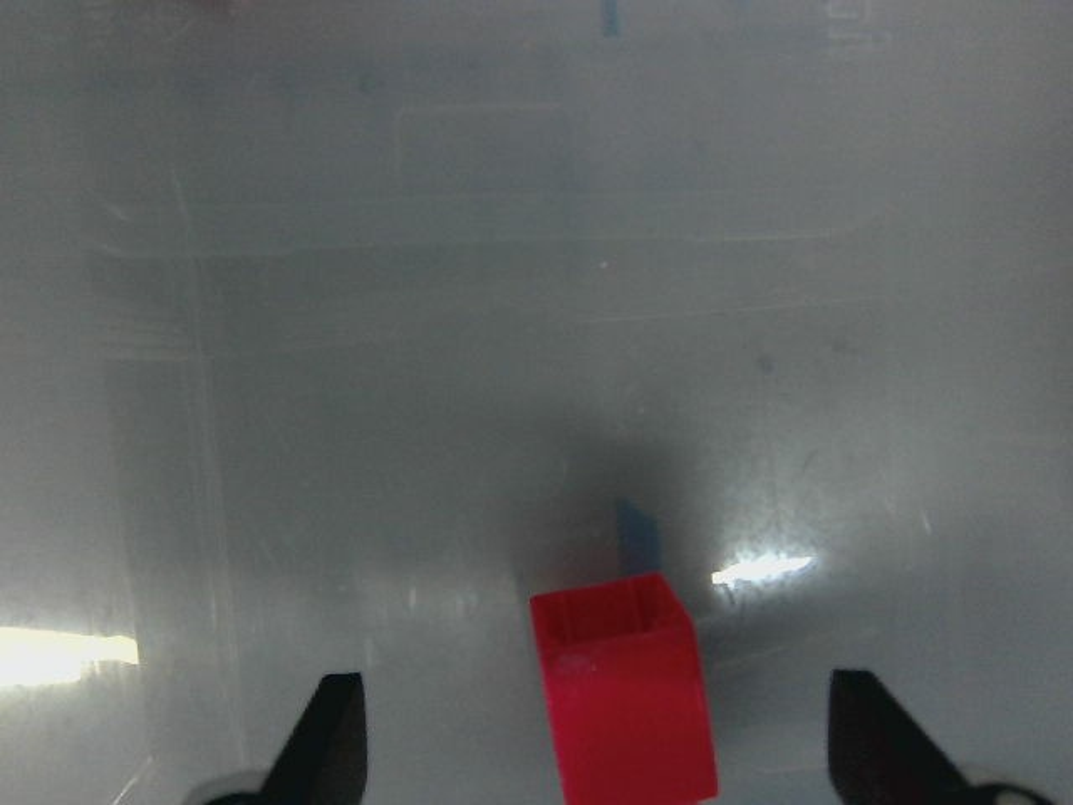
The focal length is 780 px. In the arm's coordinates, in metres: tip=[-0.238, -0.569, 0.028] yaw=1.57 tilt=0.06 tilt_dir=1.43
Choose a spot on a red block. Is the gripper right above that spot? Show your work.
Red block: pixel (624, 703)
Spot straight below the gripper: (600, 684)
Gap right in the picture ≈ 0.004 m
Gap up in the picture ≈ -0.001 m
Picture right, in the arm's axes = (cos(yaw), sin(yaw)) = (cos(1.57), sin(1.57)) = (0.001, 1.000)
Picture up, in the arm's axes = (-sin(yaw), cos(yaw)) = (-1.000, 0.001)
Move = gap right × picture right + gap up × picture up = 0.004 × (0.001, 1.000) + (-0.001) × (-1.000, 0.001) = (0.001, 0.004) m
New position = tip + move = (-0.238, -0.569) + (0.001, 0.004) = (-0.237, -0.565) m
Length of the move = √(0.001² + 0.004²) = 0.004 m
Lined up (within 0.02 m)? 0.004 < 0.02, so yes
